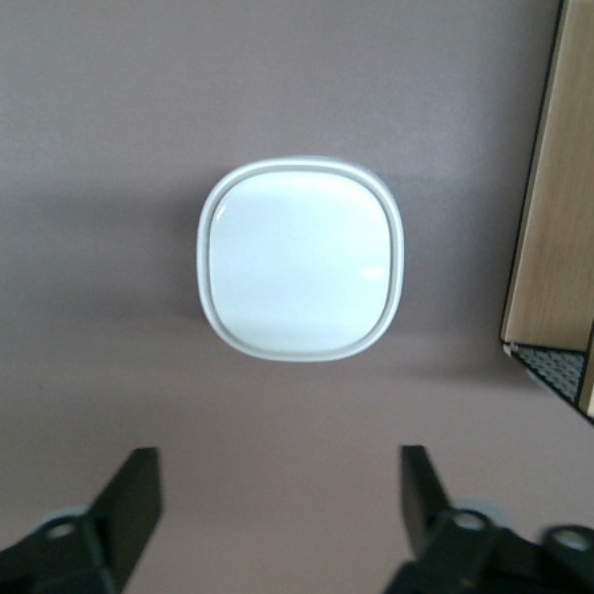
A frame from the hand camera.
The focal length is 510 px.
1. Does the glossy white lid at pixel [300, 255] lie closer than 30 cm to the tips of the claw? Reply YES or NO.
YES
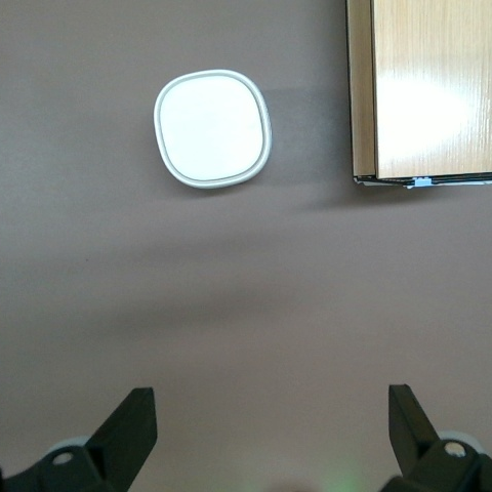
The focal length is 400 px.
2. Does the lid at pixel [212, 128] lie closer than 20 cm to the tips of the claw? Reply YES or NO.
NO
